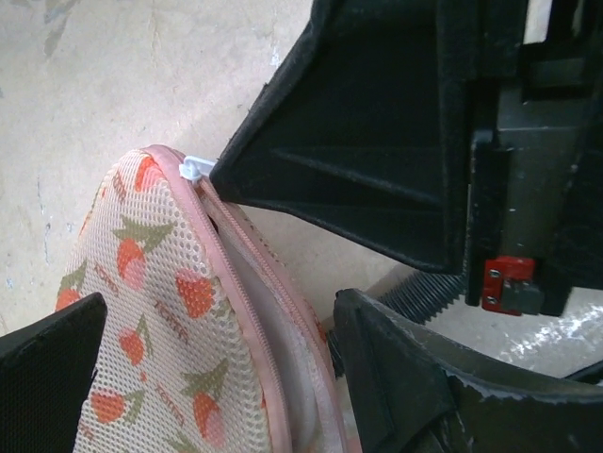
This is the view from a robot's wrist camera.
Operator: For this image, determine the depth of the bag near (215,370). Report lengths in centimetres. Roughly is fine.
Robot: 15 cm
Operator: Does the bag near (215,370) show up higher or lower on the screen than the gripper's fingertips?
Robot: lower
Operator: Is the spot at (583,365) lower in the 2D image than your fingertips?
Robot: yes
